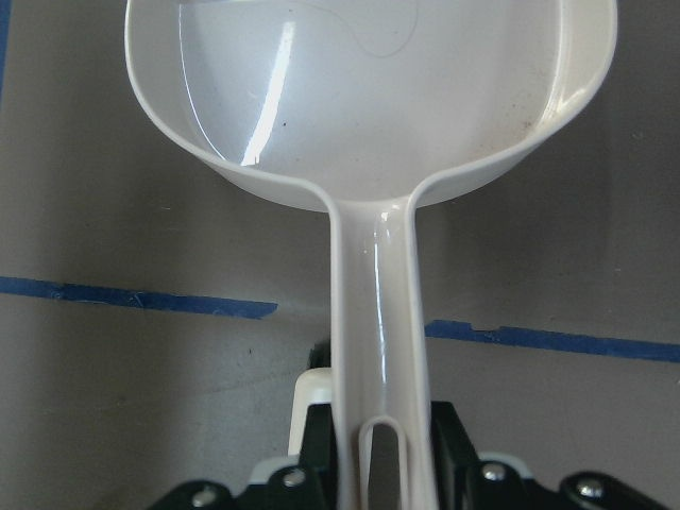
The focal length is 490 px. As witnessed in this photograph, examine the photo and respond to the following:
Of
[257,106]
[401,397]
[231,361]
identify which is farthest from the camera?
[231,361]

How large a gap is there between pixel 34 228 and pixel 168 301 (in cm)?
9.2

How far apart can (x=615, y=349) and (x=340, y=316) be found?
19.0 cm

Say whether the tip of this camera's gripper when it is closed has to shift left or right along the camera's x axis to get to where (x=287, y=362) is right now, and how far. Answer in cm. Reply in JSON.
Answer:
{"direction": "left", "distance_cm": 4.3}

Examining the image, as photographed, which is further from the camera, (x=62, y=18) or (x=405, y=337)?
(x=62, y=18)

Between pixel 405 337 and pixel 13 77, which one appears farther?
pixel 13 77

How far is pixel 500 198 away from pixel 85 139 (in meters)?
0.24

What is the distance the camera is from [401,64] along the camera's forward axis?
25.1 cm

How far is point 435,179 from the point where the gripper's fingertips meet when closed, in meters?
0.09

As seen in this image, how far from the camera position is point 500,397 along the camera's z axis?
0.889ft

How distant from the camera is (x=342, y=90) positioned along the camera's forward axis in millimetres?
253

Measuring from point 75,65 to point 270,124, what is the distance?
135 millimetres

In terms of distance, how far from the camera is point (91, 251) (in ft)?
0.95

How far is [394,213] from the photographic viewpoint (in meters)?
0.17

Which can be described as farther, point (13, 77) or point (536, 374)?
point (13, 77)

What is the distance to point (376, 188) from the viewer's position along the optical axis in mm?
237

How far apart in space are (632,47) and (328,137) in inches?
6.99

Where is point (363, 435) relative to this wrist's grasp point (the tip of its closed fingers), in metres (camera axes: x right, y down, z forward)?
(-0.006, -0.005, -0.015)

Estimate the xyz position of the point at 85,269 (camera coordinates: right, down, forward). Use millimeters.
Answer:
(-150, 7, 288)

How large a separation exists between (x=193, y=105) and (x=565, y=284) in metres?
0.22

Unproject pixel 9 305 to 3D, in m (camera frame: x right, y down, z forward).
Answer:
(-0.196, 0.029, 0.290)

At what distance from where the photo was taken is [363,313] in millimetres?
163

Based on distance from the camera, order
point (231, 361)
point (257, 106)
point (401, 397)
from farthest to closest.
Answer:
point (231, 361)
point (257, 106)
point (401, 397)

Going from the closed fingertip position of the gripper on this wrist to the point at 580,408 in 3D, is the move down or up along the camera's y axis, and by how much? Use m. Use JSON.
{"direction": "down", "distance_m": 0.025}

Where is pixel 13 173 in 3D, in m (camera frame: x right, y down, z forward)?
(-0.195, -0.050, 0.292)

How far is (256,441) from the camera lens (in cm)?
27.7

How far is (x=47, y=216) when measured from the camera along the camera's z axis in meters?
0.29
